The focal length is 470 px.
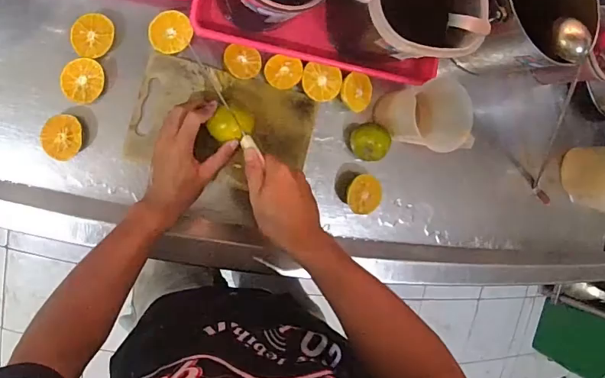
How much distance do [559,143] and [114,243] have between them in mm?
802

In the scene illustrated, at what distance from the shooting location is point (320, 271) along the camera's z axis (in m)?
0.51

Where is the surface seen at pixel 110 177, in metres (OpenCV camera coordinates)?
(-0.251, -0.010, 0.583)

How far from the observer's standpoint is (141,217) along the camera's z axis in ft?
1.74

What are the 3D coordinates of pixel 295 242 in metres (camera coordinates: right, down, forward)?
(-0.007, 0.058, 0.512)

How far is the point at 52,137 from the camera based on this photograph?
0.53 metres

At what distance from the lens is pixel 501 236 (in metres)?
0.80

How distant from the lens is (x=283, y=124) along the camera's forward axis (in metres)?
0.63

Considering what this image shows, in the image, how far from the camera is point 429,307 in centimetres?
175.4

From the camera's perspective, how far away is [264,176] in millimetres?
561

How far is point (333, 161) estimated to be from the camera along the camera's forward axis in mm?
685

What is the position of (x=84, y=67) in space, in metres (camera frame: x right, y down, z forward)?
(-0.274, -0.149, 0.532)

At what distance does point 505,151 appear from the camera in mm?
781
